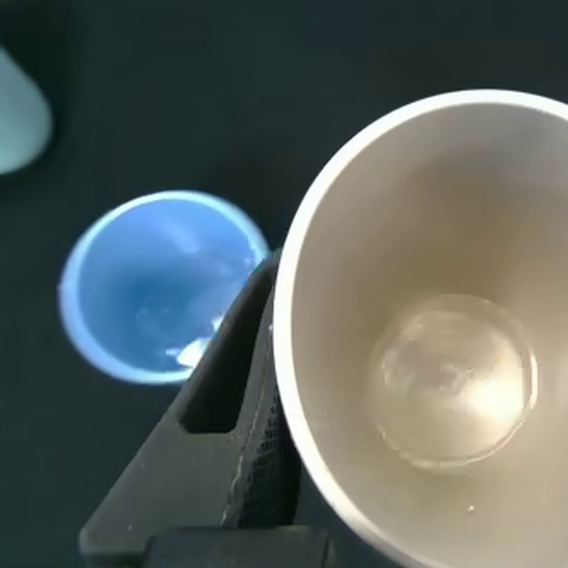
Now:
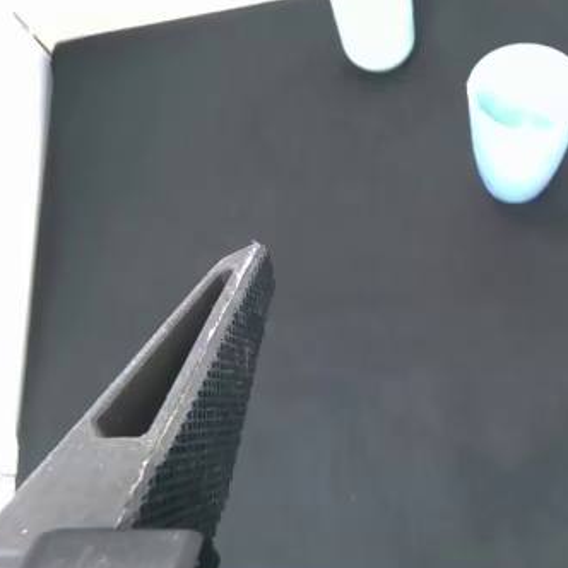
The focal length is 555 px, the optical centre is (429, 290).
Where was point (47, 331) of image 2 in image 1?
out of view
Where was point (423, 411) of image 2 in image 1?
out of view
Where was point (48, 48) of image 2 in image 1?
out of view
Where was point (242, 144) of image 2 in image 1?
out of view
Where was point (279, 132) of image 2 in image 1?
out of view
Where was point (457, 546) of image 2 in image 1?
out of view
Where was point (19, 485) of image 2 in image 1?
out of view
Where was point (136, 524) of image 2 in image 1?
on the gripper
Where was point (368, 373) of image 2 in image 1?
out of view
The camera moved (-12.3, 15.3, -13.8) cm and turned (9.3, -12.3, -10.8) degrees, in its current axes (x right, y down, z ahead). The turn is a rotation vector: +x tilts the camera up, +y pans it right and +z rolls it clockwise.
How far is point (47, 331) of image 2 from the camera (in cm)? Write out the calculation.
In image 1: out of view, so can't triangulate
Depth by eye: about 43.2 cm
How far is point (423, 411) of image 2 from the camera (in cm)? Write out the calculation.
In image 1: out of view, so can't triangulate
Depth by eye: about 38.6 cm
